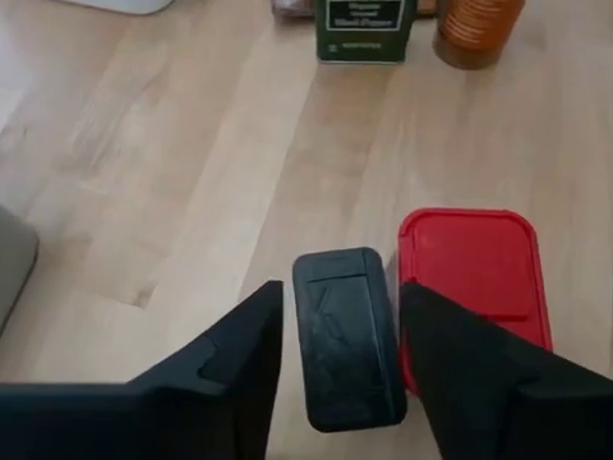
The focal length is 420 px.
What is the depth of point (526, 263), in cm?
13.8
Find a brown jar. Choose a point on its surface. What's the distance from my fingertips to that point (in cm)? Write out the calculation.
Where the fingertips would meet: at (340, 306), depth: about 11.0 cm
Brown jar: at (475, 24), depth: about 23.6 cm
Forward = object depth - fingertip depth = 23.6 - 11.0 = 12.6 cm
Right of the fingertips: about 9.0 cm
Down from the fingertips: about -13.9 cm
Total distance = sqrt(forward^2 + right^2 + down^2) = sqrt(12.6^2 + 9.0^2 + (-13.9)^2) = 20.8 cm
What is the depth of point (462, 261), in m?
0.14
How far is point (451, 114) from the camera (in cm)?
25.5
